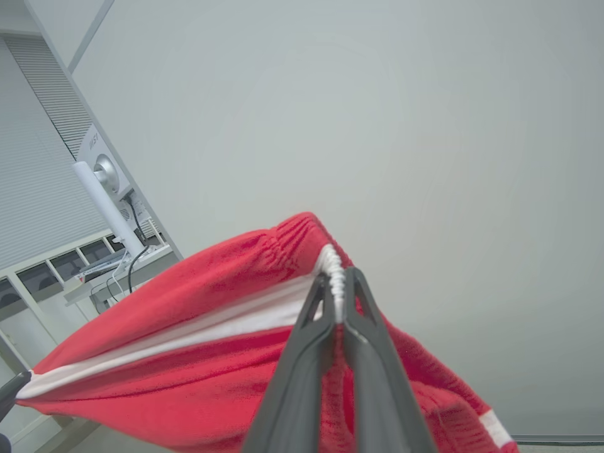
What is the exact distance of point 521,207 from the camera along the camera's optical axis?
427mm

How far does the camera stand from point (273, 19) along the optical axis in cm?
49.3

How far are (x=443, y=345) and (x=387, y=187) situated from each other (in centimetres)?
33.1

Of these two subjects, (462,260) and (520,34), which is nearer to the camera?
(520,34)

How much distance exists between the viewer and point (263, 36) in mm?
511

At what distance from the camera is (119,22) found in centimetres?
63.8

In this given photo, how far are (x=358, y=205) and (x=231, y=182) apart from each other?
10.78 inches

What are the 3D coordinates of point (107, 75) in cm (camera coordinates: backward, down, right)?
(-70.9, -33.1, -42.2)

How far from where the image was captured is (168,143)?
2.305ft

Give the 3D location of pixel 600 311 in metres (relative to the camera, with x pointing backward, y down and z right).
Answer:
(-0.420, 0.132, 0.458)

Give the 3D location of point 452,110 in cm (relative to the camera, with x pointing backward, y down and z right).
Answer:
(-42.6, -16.9, 21.8)

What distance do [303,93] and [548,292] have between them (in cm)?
51.0

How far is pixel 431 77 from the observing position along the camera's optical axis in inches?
16.58

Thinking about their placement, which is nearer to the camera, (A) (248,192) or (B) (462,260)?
(B) (462,260)

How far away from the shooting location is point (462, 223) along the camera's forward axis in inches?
18.81

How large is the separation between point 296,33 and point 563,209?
479 mm

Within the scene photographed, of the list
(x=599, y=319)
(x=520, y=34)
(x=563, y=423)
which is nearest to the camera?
(x=520, y=34)

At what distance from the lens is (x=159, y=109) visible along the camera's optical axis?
678 millimetres

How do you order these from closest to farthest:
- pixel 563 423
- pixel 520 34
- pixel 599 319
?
1. pixel 520 34
2. pixel 599 319
3. pixel 563 423

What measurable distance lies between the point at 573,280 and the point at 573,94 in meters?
0.270

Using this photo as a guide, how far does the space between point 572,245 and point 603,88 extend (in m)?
0.215

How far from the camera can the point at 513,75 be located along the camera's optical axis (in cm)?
37.6
